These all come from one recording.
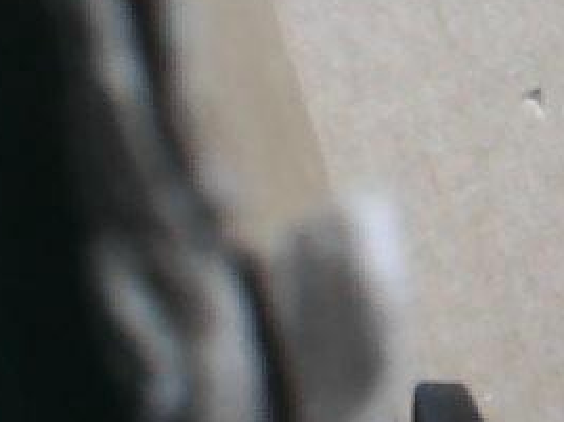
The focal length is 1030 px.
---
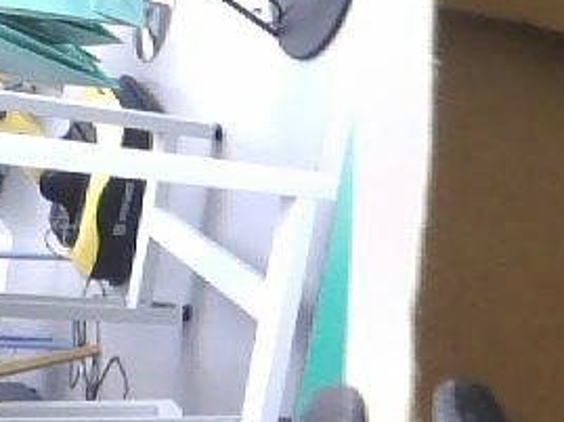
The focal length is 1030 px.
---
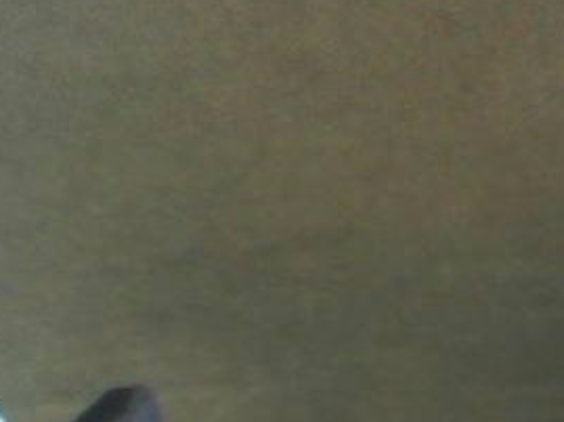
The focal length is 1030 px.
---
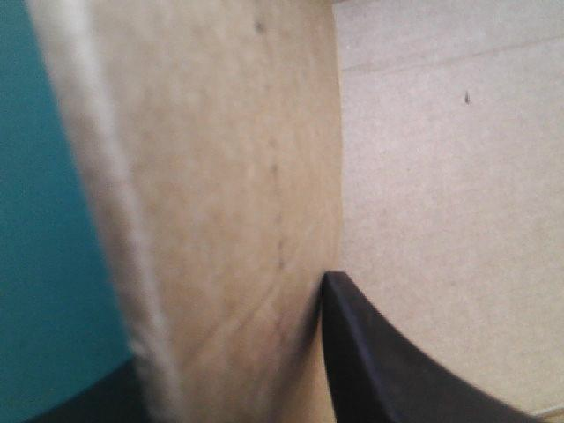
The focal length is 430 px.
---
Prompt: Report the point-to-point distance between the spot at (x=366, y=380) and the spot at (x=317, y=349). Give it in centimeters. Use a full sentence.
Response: The 3D distance between the spot at (x=366, y=380) and the spot at (x=317, y=349) comes to 5.0 cm.

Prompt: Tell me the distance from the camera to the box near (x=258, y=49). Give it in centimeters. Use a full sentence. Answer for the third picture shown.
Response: The depth of the box near (x=258, y=49) is 10.9 cm.

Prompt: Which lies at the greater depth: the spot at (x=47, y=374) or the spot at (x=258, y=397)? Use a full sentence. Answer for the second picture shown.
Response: Between the spot at (x=258, y=397) and the spot at (x=47, y=374), the one that lies farther from the camera is the spot at (x=47, y=374).

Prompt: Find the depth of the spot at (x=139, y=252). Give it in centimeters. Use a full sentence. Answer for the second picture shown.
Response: The depth of the spot at (x=139, y=252) is 306.1 cm.

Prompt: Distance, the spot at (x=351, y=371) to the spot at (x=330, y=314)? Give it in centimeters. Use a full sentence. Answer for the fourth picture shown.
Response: The segment joining the spot at (x=351, y=371) and the spot at (x=330, y=314) has a length of 2.0 cm.

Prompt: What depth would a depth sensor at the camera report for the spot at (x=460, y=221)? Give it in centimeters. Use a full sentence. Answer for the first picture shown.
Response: The estimated depth of the spot at (x=460, y=221) from the camera is 17.2 cm.

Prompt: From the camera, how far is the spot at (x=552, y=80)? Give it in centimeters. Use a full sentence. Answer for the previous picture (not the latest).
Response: In camera coordinates, the spot at (x=552, y=80) has a depth of 9.9 cm.

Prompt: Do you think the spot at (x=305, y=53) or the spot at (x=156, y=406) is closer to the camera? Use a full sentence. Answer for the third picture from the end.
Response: Depth-wise, of the spot at (x=305, y=53) and the spot at (x=156, y=406), the nearer is the spot at (x=305, y=53).

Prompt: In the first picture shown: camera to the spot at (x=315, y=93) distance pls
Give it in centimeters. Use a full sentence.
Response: From where the picture was taken, the spot at (x=315, y=93) is about 16.2 cm away.

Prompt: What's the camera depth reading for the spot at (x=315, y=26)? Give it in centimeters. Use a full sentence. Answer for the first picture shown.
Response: The spot at (x=315, y=26) lies at roughly 16.2 cm from the camera.

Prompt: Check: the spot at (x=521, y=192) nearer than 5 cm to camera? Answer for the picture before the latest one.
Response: No

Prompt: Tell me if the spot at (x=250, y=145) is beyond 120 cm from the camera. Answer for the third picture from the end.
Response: Yes

